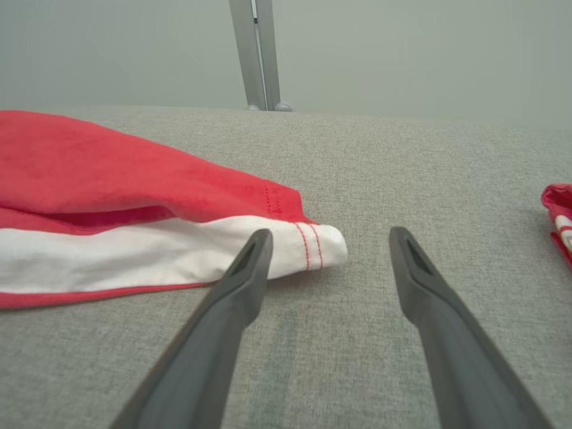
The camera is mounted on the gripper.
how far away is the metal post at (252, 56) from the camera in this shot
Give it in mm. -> 583
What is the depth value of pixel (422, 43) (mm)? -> 505
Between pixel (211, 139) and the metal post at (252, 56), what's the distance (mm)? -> 402
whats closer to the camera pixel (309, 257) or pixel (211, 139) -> pixel (309, 257)
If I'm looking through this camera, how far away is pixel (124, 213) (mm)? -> 152
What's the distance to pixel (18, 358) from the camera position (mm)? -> 131
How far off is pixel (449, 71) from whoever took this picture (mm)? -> 524
